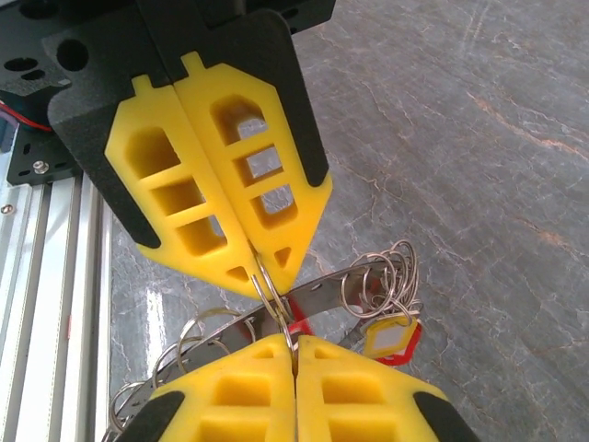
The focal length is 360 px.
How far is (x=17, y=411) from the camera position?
0.804 feet

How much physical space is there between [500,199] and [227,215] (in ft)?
0.986

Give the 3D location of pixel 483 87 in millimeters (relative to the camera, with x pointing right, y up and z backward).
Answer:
(208, 146, -400)

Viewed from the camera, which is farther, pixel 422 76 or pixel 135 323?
pixel 422 76

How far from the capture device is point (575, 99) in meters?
0.381

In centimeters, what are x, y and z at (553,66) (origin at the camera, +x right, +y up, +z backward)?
(29.7, 17.6, -41.4)

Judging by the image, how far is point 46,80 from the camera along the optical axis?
9.4 cm

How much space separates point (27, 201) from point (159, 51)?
35.6 cm

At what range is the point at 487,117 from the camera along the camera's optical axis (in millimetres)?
374

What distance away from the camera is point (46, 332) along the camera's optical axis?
0.274 metres

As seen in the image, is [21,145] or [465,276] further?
[21,145]

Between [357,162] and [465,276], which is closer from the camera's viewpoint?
[465,276]

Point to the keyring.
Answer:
[392, 286]

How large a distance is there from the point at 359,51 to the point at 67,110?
1.426 feet

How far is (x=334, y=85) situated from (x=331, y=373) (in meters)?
0.391

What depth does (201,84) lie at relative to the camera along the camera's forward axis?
0.078 metres

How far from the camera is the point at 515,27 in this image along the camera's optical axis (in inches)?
18.15

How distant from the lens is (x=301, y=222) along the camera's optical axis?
9.6cm
